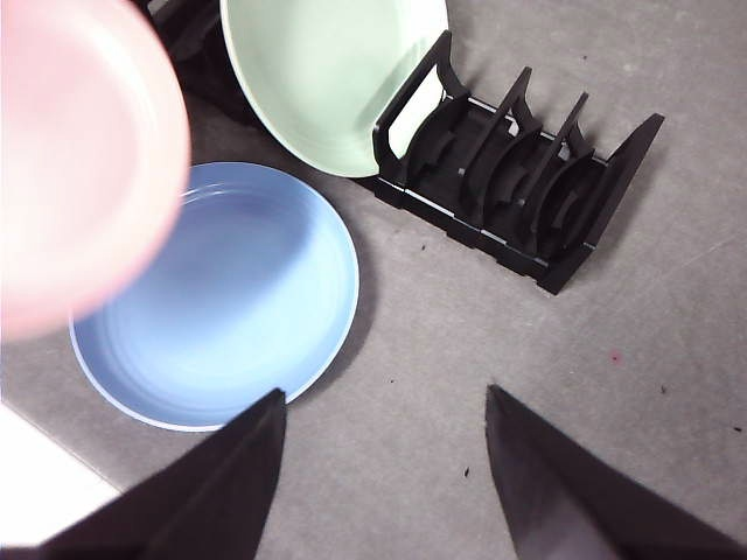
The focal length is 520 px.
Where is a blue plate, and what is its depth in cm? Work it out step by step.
Pixel: (223, 303)
Opposite edges: (142, 421), (318, 193)
Apparent span = sqrt((318 - 142)^2 + (421 - 193)^2) = 288 px
Physical span ≈ 19.6 cm
Distance = focal length * physical span / apparent span = 520 * 19.6 / 288 = 35.4 cm
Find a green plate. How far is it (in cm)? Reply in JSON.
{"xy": [328, 76], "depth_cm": 38.8}
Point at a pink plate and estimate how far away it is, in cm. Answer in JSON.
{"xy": [76, 163], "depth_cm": 27.9}
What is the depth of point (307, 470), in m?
0.346
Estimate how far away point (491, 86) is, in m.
0.464
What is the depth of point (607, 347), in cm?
37.6
